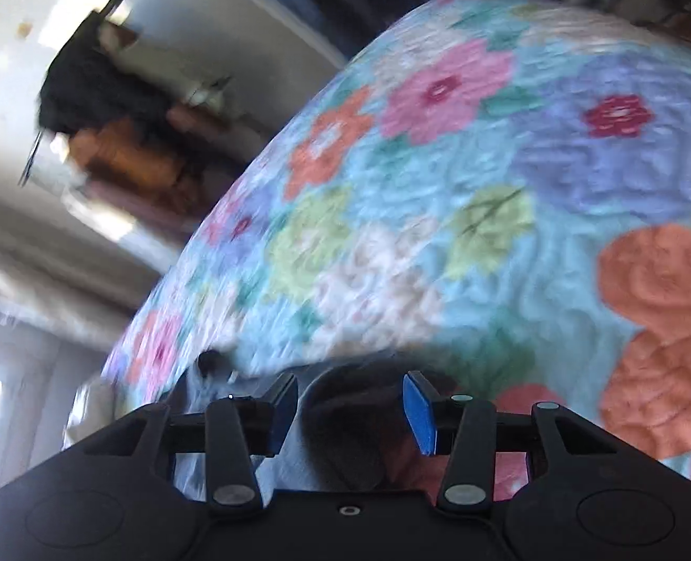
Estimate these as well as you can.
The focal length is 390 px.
1. Which is the far one, point (197, 325) or point (229, 447)?
Point (197, 325).
2. Checking: how far is point (490, 338) from my camera right now? Use centimetres.
Approximately 20.2 cm.
3. What distance separates point (453, 222) from the camera? Use centimetres.
Approximately 25.8 cm.
4. From where this photo was taken, how far away is point (102, 87)? Use centimetres.
Approximately 71.6 cm.
5. closer one? point (505, 284) / point (369, 178)
Point (505, 284).
6. Measure how far point (453, 222) and point (102, 87) are from each other. Use centimetres.
Approximately 89.8 cm.
7. Distance between point (490, 338) and point (197, 325) please
Use centimetres.
Approximately 45.0 cm.
